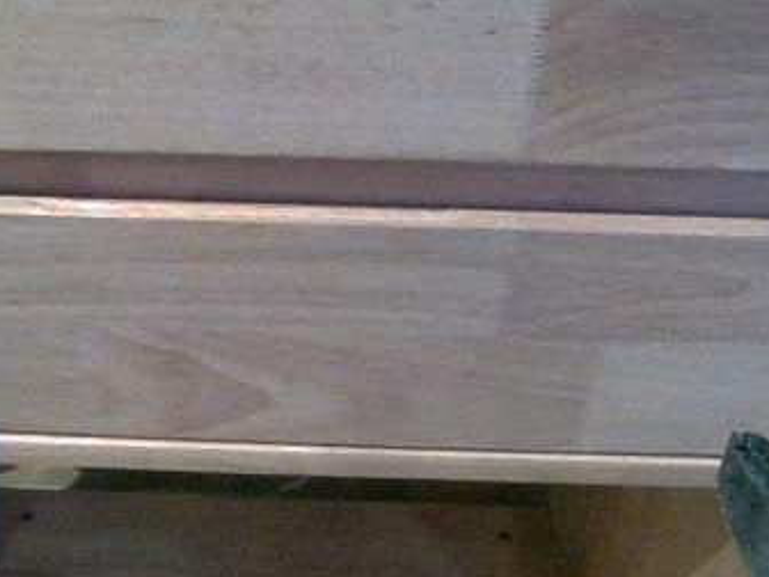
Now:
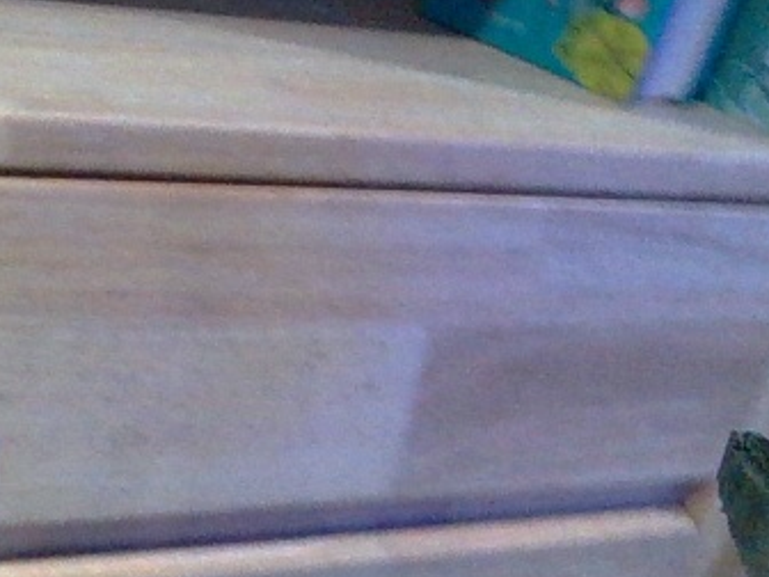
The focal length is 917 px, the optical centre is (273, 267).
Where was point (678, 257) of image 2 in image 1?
out of view
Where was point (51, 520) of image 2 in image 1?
[204, 154]
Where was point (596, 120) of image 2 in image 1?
out of view
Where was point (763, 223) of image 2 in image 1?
out of view
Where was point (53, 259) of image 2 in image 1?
out of view
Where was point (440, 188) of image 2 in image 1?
out of view
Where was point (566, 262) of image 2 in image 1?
out of view
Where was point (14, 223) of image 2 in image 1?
out of view
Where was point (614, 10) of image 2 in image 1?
out of view
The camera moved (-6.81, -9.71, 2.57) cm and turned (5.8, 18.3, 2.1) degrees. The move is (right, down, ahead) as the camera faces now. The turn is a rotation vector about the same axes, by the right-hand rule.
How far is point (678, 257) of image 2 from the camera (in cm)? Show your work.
Same point in image 1: out of view, so can't triangulate
Depth: about 34.4 cm
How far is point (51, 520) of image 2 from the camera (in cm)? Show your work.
Same point in image 1: (204, 154)
Lens distortion: small
Without the rotation = (204, 154) rotated by (-5.8, -18.3, -2.1) degrees = (-110, 251)
Disparity in y = 251 - 520 = -269 px
Pixels from centre = 251 - 267 = -16 px
Depth = (focal length * move down - pixels from centre * move ahead) / disparity = (917 * (-9.71) - (-16) * 2.57) / (-269) = (-8904.07 - (-41.12)) / (-269) = -8862.95 / (-269) = 32.9 cm
